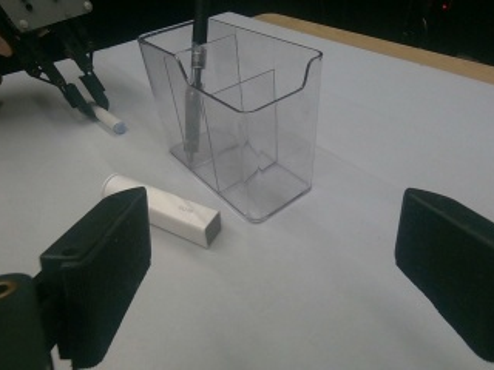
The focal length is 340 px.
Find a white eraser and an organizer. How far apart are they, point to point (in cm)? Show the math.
White eraser: pixel (164, 211), depth ≈ 21.8 cm
Organizer: pixel (249, 131), depth ≈ 18.0 cm
Offset across the image ≈ 7.1 cm
Depth offset = 21.8 - 18.0 = 3.8 cm
Straight-line distance = √(offset across the image² + depth offset²) = √(7.1² + 3.8²) = 8.1 cm
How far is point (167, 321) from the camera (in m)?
0.182
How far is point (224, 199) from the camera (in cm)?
24.9
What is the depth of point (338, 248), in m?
0.209
